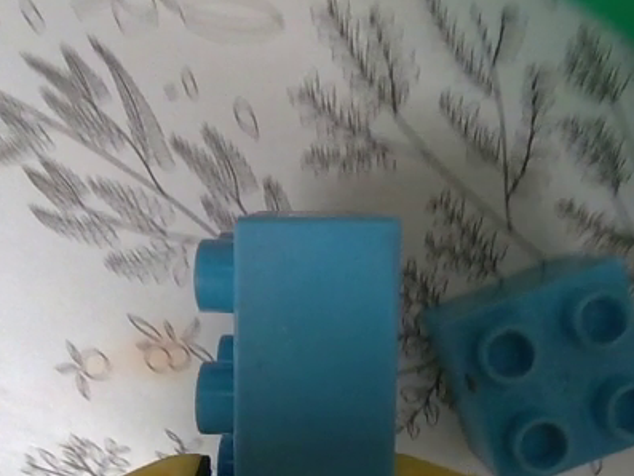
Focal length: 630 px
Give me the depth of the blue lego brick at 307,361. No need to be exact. 7 cm
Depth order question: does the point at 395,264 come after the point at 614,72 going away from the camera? nope
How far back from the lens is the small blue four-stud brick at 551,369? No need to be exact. 11 cm
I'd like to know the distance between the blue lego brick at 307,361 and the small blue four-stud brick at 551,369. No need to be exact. 5 cm
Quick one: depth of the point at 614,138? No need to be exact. 13 cm
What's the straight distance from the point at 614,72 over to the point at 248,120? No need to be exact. 7 cm
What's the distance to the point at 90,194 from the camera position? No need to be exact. 12 cm
